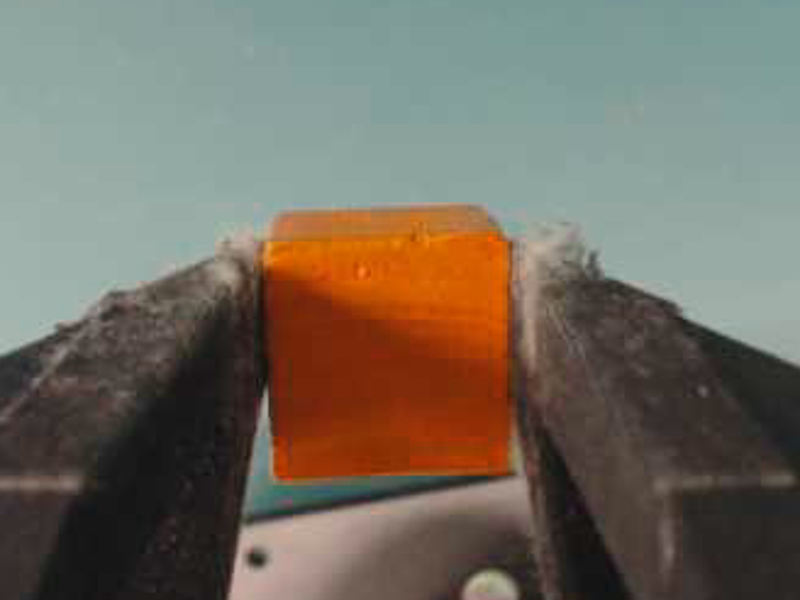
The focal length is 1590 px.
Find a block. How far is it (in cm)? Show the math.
Location: (386, 301)
Opposite edges: (268, 346), (507, 338)
Size in pixels = sqrt((507 - 268)^2 + (346 - 338)^2) = 239 px
Physical size ≈ 2.2 cm
Depth = focal length * physical size / size in pixels = 1590 * 2.2 / 239 = 14.6 cm
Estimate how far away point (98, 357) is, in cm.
11.6
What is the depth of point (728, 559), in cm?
8.2
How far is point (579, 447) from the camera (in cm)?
12.0
